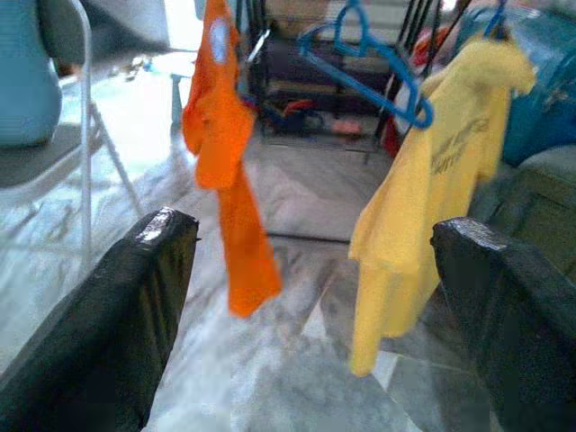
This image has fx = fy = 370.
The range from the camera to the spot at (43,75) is 834 mm.
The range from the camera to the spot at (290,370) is 892 mm.
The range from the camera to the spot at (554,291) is 64 mm.
